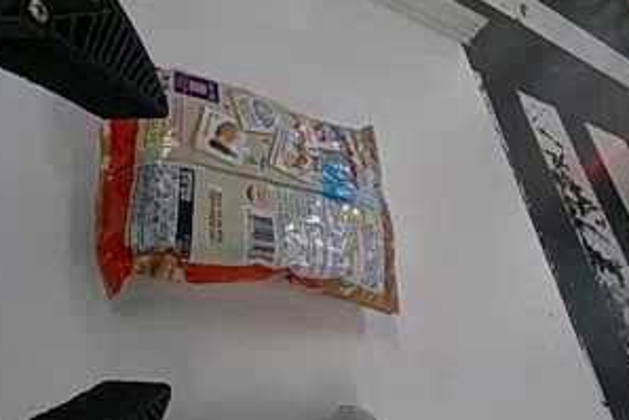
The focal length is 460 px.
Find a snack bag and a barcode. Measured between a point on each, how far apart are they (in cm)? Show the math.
Snack bag: pixel (243, 199), depth ~ 28.3 cm
Barcode: pixel (260, 222), depth ~ 28.1 cm
Difference across the image ~ 1.8 cm
Depth difference = 28.3 - 28.1 = 0.2 cm
Straight-line distance = sqrt(difference across the image**2 + depth difference**2) = sqrt(1.8**2 + 0.2**2) = 1.8 cm
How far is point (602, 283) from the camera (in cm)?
219.4
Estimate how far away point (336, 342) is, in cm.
33.3
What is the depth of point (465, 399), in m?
0.38
